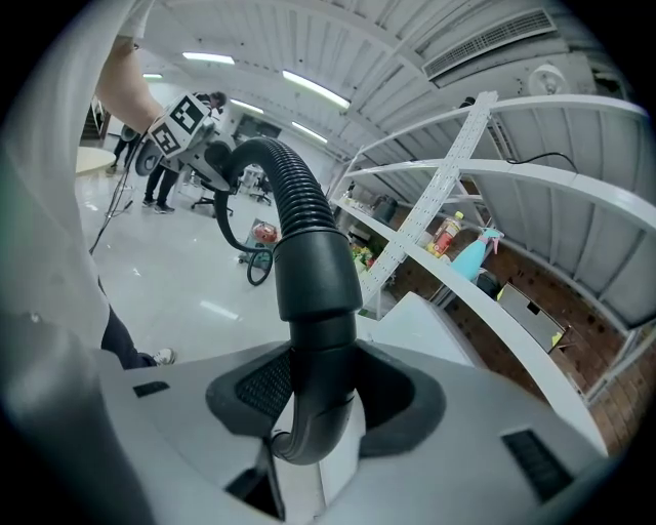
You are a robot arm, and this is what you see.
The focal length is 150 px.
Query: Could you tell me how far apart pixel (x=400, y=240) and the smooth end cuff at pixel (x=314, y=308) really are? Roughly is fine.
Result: 65 cm
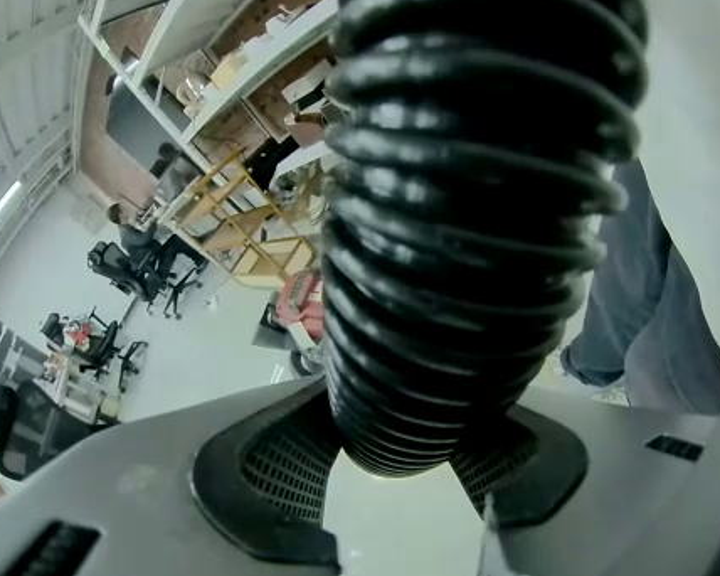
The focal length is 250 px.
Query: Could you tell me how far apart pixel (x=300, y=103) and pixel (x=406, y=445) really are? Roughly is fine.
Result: 151 cm
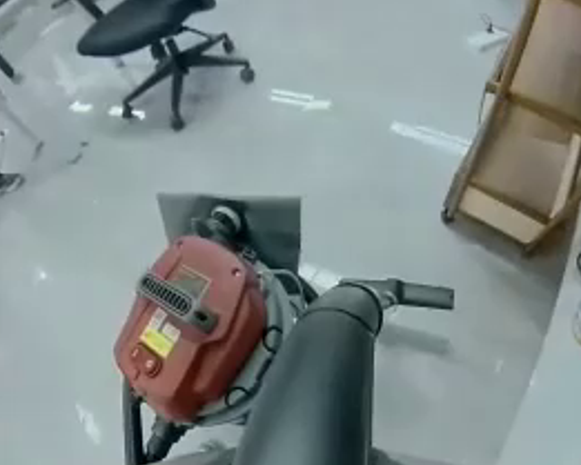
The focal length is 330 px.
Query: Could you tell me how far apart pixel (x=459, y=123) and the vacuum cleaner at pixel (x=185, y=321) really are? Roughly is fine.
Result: 116 cm
